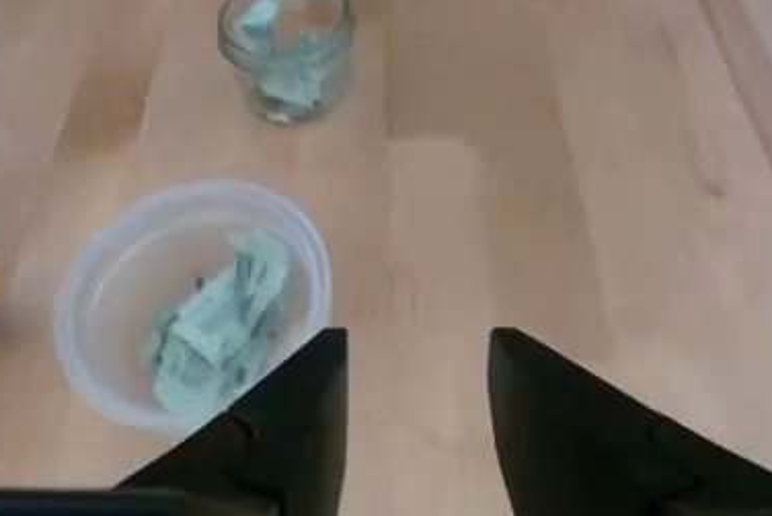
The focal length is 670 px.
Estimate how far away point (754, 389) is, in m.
0.266
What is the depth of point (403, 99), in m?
0.373
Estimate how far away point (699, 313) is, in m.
0.285
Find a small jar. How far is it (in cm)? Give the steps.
Position in the image: (284, 21)
Edges: (236, 75), (352, 17)
Size in the image = √((352 - 236)² + (75 - 17)²) = 130 px
Actual size ≈ 6.7 cm
Depth = focal length × actual size / size in the image = 670 × 6.7 / 130 = 34.5 cm
